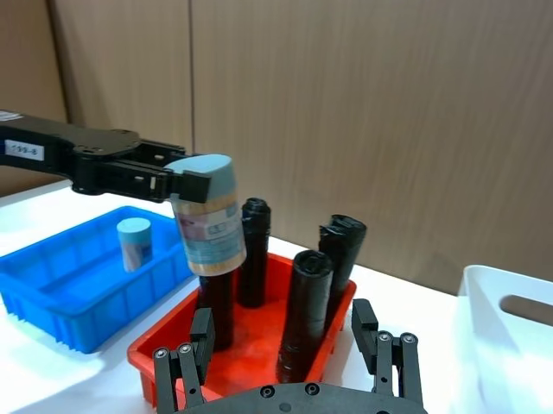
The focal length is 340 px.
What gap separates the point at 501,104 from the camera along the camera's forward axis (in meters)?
0.439

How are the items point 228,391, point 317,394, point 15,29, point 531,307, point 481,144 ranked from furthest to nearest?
point 15,29
point 531,307
point 481,144
point 228,391
point 317,394

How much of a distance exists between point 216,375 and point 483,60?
0.509 metres

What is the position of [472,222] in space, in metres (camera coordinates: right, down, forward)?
(0.295, 0.022, 0.506)

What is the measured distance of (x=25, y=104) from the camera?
762mm

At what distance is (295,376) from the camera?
0.365m

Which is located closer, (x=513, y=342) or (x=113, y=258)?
(x=513, y=342)

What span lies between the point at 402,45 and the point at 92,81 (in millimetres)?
676

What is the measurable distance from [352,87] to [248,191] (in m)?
0.281

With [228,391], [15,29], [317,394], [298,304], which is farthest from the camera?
[15,29]

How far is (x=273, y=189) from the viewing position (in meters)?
0.653

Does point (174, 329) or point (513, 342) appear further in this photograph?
point (513, 342)

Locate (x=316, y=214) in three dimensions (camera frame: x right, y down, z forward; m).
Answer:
(0.077, 0.013, 0.630)

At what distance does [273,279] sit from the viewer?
1.661 ft

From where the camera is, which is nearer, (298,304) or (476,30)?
(298,304)

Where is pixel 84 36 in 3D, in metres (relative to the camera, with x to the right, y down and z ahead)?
(-0.421, -0.378, 0.744)

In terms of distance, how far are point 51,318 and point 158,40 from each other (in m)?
0.533

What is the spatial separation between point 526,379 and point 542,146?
29.3cm

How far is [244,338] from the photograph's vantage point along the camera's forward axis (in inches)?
17.35

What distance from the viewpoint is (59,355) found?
39.5cm

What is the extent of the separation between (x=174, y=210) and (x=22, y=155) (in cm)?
9.4

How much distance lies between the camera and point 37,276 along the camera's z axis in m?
0.479

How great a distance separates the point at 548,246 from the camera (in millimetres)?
469
